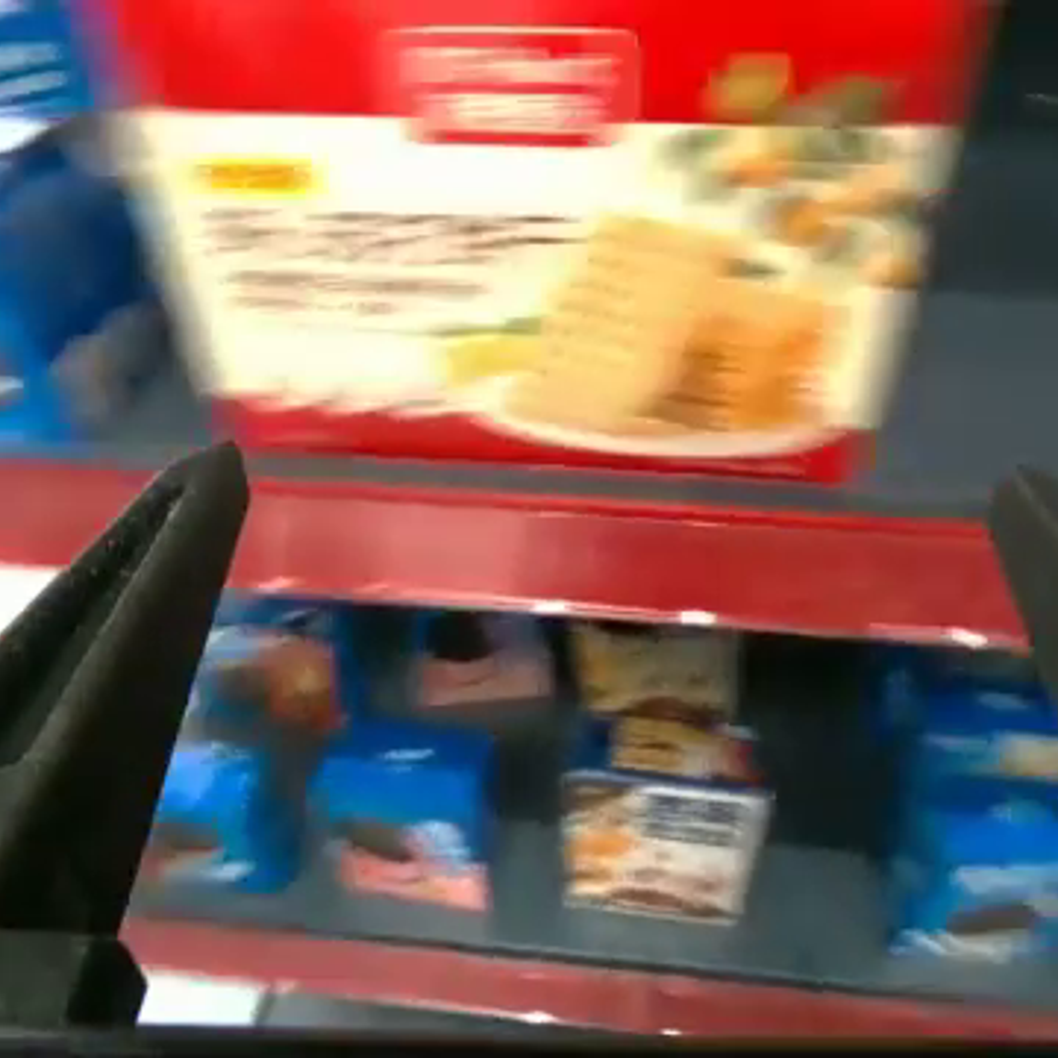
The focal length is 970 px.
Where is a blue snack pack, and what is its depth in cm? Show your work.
Location: (401, 789)
Opposite edges: (318, 810), (488, 818)
Size in pixels = √((488 − 318)² + (818 − 810)²) = 170 px
Actual size ≈ 10.5 cm
Depth = focal length × actual size / size in pixels = 970 × 10.5 / 170 = 59.9 cm
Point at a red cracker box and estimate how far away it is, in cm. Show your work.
Location: (536, 216)
Opposite edges: (160, 240), (924, 240)
Size in pixels = 924 − 160 = 764 px
Actual size ≈ 20.9 cm
Depth = focal length × actual size / size in pixels = 970 × 20.9 / 764 = 26.5 cm
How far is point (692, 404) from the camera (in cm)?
29.3
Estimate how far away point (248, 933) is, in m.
0.631
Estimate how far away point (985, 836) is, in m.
0.528
